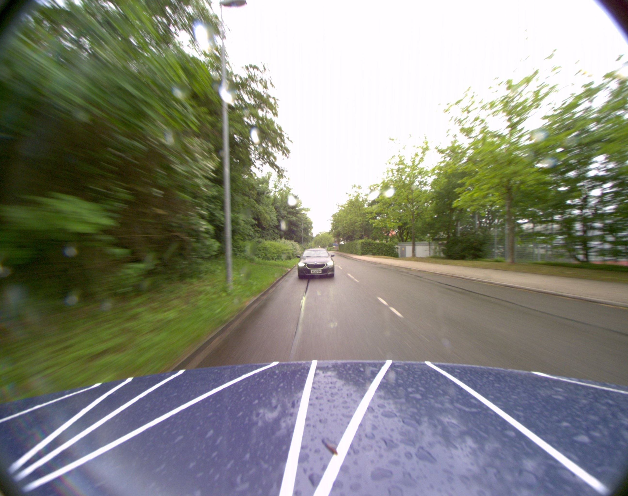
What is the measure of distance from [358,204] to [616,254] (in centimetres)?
3164

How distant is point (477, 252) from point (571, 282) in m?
9.39

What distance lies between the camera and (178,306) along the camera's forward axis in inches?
225

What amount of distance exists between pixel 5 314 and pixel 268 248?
1682cm

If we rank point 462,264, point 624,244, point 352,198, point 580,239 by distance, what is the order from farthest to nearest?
point 352,198
point 462,264
point 580,239
point 624,244

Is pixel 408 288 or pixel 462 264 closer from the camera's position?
pixel 408 288

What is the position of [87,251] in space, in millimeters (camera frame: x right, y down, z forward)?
(-3187, 15, 3079)

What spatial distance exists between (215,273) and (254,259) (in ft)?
22.4

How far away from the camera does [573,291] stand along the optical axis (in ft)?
23.3

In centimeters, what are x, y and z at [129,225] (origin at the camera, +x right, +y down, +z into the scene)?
(-362, -49, 430)

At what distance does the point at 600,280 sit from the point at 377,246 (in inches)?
1070

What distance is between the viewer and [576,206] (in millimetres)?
12223

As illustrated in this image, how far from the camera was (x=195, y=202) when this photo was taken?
291 inches

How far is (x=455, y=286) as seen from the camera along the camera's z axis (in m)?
8.99

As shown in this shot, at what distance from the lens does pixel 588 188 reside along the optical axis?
9.66 meters

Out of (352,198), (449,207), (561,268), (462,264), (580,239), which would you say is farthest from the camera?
(352,198)

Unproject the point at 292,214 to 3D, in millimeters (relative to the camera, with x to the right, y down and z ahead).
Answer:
(-3987, -6227, 38077)

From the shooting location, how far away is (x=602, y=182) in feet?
30.6

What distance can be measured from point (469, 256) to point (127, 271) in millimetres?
21345

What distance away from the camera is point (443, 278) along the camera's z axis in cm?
1114

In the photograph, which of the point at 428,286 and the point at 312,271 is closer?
the point at 428,286

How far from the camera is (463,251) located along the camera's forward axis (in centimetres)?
1807
